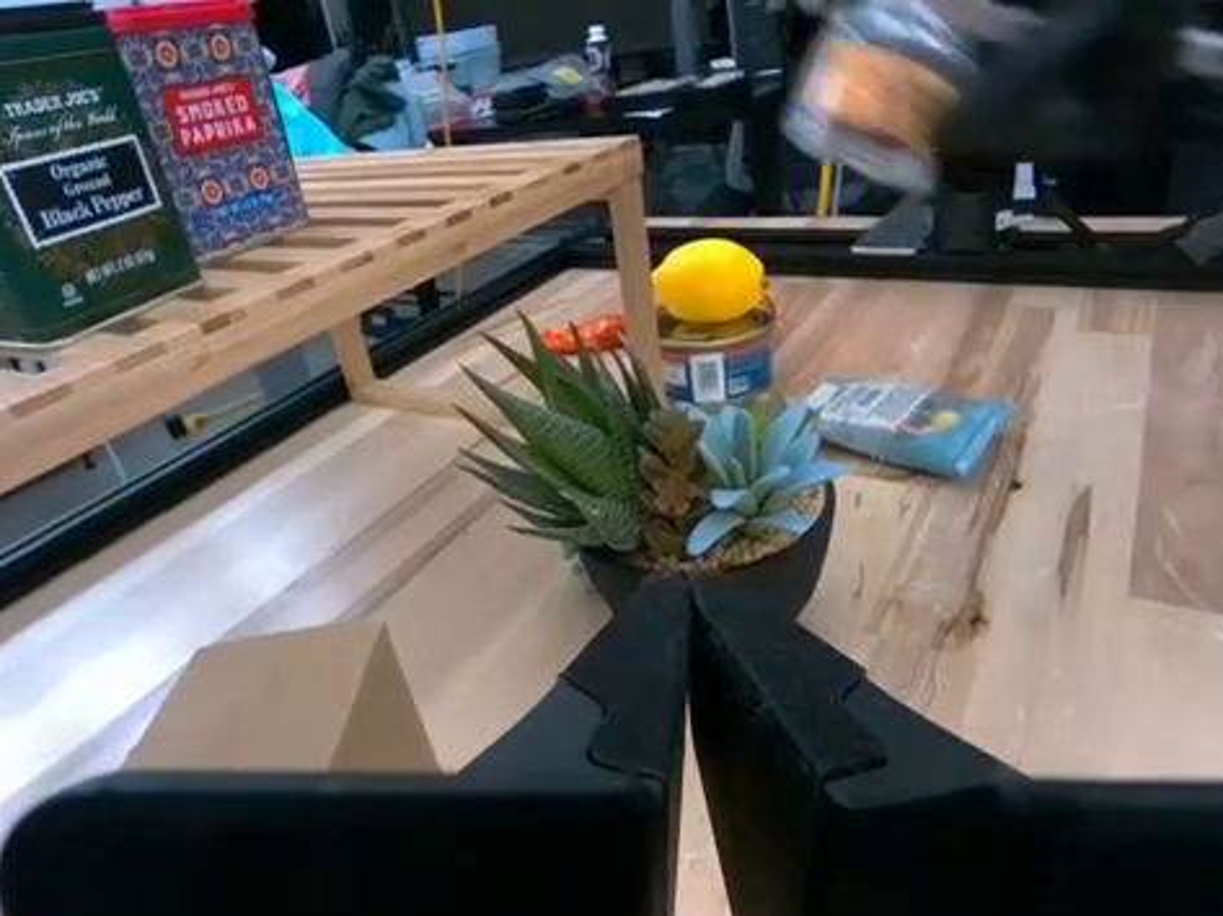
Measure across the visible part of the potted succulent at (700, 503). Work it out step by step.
Actual size: about 13.0 cm
Edges: (483, 435), (826, 543)
Apparent size = sqrt((826 - 483)^2 + (543 - 435)^2) = 360 px
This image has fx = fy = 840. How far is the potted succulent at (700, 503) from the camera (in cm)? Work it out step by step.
Depth = focal length * actual size / apparent size = 840 * 13.0 / 360 = 30.3 cm
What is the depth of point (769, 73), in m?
2.11
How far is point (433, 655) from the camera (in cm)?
36.4
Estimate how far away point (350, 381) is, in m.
0.62
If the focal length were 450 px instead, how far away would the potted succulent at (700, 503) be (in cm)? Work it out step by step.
Depth = focal length * actual size / apparent size = 450 * 13.0 / 360 = 16.2 cm
